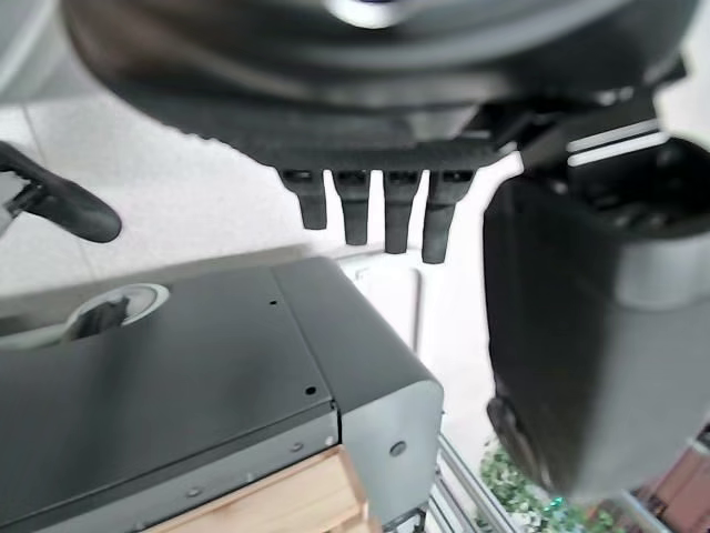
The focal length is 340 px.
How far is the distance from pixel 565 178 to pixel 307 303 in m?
0.45

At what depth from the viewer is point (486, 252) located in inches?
3.27

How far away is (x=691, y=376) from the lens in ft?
0.21

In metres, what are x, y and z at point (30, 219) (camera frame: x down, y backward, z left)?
(-0.084, -0.467, 0.479)

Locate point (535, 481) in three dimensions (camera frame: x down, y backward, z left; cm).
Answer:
(5.5, -9.2, -4.5)

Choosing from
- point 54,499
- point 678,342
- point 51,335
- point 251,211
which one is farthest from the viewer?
point 251,211

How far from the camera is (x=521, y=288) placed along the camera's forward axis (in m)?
0.07

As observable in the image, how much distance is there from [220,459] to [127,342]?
0.722ft

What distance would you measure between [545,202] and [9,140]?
0.63 metres

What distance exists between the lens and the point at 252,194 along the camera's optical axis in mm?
578

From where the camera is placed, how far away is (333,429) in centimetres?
34.5

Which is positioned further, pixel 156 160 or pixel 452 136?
pixel 156 160

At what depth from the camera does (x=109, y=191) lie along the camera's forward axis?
0.49 m

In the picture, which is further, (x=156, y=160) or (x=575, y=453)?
(x=156, y=160)

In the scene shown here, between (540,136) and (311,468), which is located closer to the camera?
(540,136)

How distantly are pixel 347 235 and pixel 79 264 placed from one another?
569 mm

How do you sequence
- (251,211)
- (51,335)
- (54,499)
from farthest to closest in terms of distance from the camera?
(251,211)
(51,335)
(54,499)

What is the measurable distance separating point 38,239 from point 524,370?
659 mm

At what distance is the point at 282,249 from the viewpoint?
0.64m

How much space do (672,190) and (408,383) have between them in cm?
33.6

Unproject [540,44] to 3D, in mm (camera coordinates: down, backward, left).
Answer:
(-31, -45, -23)

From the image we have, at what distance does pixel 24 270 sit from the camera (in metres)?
0.49

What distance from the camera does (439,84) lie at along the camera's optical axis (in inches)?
2.00
